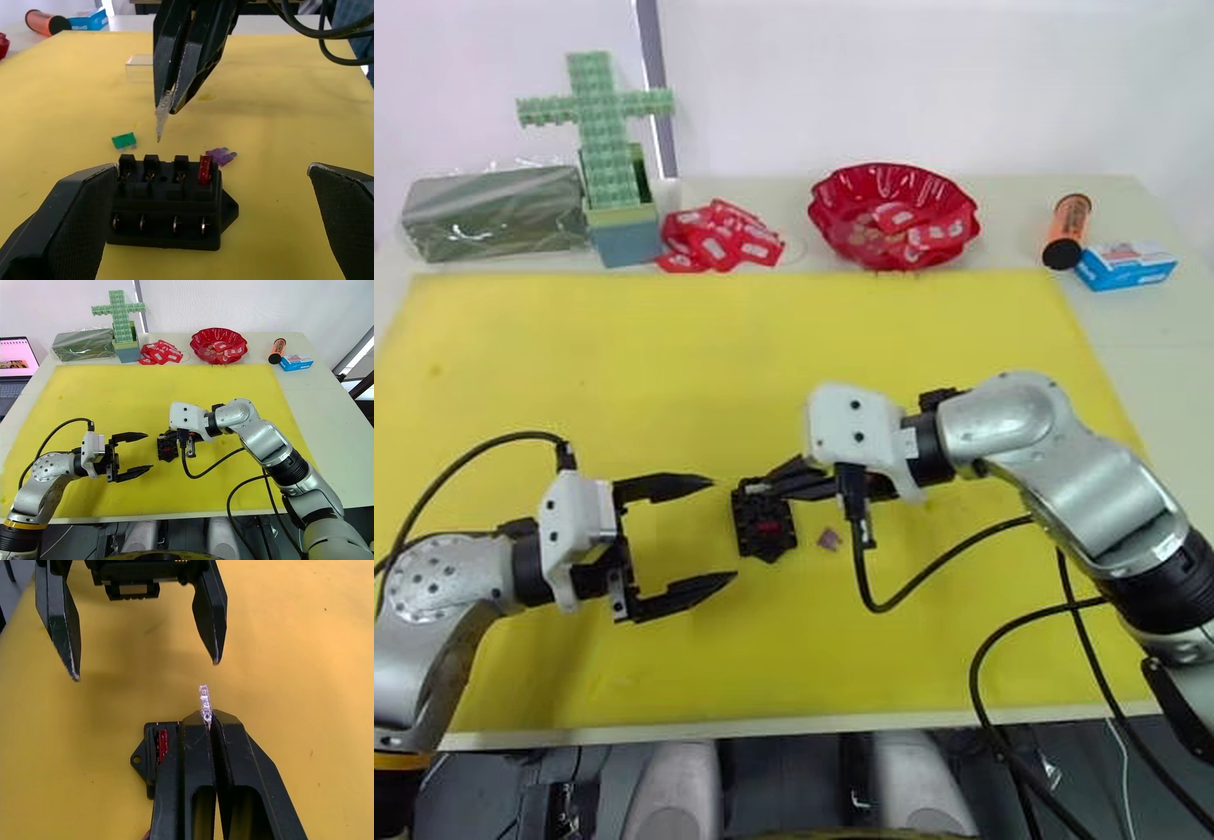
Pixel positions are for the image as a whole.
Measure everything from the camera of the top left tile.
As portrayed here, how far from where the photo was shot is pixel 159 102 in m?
0.120

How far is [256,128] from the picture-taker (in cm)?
23.3

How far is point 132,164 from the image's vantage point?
166 mm

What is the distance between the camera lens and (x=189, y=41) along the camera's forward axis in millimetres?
121

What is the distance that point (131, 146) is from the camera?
22.5 centimetres

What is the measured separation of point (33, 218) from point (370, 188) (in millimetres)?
84

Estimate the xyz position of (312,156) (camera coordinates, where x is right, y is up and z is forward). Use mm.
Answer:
(89, -12, 198)

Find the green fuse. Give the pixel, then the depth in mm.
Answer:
(124, 140), 231 mm

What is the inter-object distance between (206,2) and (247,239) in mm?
119

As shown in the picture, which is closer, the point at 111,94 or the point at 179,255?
the point at 179,255

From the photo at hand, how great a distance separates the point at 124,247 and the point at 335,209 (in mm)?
108

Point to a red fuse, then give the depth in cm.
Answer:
(205, 170), 14.8 cm

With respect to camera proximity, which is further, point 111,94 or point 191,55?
point 111,94

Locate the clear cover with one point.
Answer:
(141,67)

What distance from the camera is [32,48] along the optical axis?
0.501 meters

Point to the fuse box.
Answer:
(170, 203)

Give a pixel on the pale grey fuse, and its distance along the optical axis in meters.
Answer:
[160,120], 0.121 meters

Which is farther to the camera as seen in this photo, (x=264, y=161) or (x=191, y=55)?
(x=264, y=161)

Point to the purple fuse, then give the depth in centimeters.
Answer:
[221, 156], 20.6 centimeters

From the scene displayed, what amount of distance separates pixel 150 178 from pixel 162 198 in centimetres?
1.8

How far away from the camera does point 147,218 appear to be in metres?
0.146

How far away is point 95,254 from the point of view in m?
0.077

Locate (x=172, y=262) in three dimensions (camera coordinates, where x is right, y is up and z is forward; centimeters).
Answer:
(-0.7, -6.1, 13.7)
